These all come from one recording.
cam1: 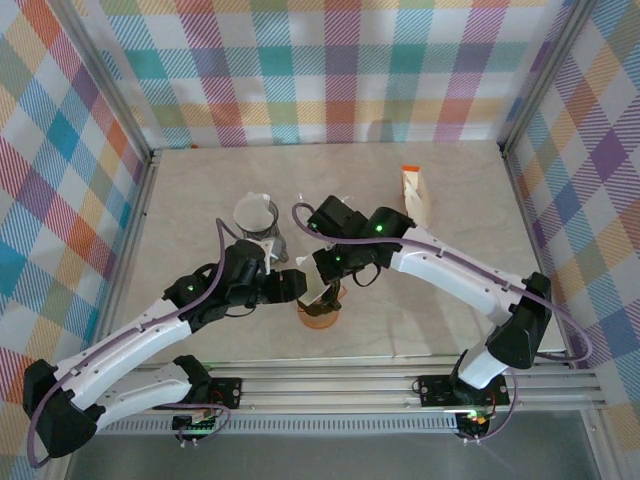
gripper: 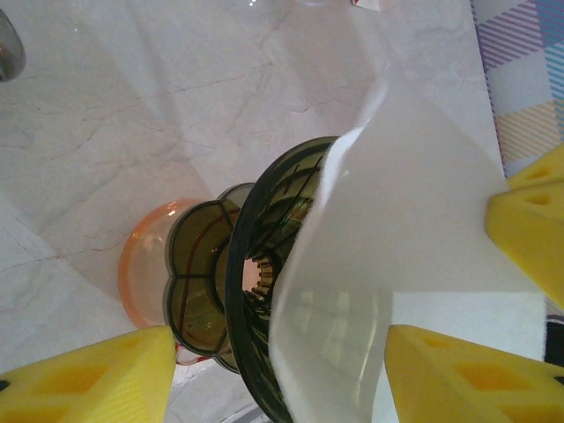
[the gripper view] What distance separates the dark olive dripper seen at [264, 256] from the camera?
18.4 centimeters
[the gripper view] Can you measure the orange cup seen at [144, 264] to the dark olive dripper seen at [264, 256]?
9.9 centimeters
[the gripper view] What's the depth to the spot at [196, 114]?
27.0 centimeters
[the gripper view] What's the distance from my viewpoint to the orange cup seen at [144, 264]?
23.5 centimeters
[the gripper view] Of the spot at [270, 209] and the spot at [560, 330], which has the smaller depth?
the spot at [270, 209]
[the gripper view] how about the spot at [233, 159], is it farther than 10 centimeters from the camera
yes
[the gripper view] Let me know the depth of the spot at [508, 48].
61.8 centimeters
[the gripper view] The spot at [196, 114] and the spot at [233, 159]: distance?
4.6 centimeters
